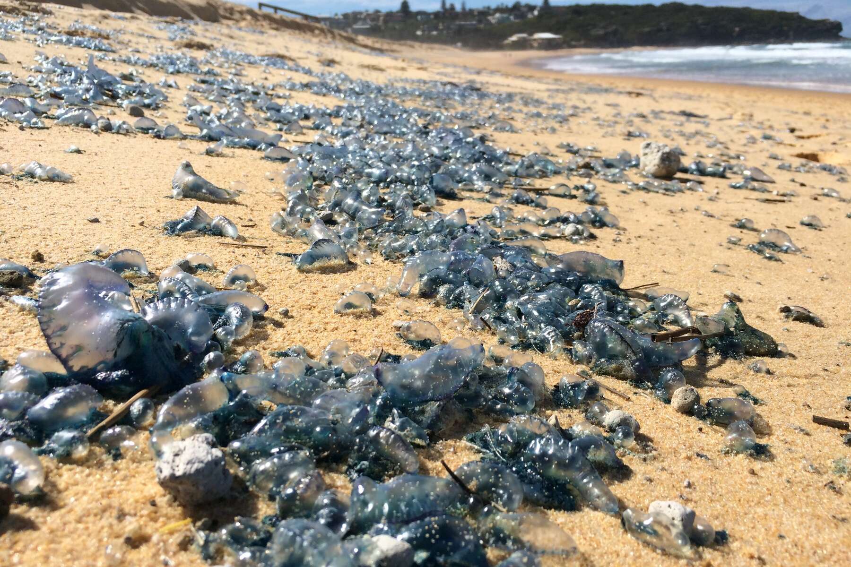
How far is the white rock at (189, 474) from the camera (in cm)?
27.0
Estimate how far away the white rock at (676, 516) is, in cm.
29.7
